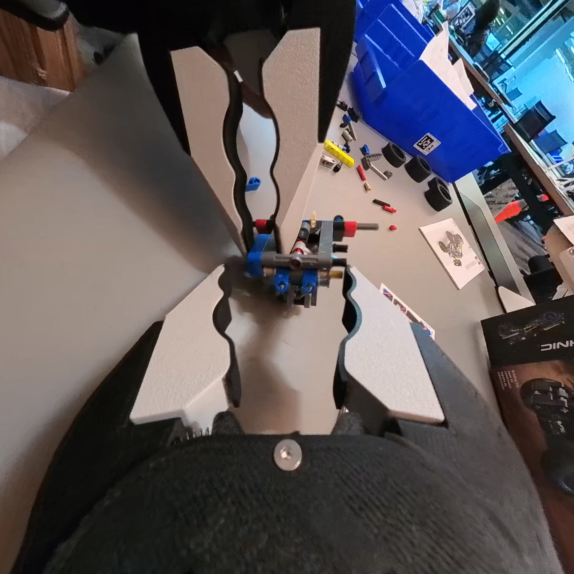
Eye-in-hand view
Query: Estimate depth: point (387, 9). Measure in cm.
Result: 43.6 cm.
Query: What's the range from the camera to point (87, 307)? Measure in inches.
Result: 4.7 in.
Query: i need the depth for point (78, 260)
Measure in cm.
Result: 12.6 cm.
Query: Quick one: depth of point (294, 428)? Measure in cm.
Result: 14.7 cm.
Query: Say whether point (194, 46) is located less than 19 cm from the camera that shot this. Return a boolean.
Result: True
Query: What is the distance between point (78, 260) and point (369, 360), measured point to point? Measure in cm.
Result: 14.8 cm.
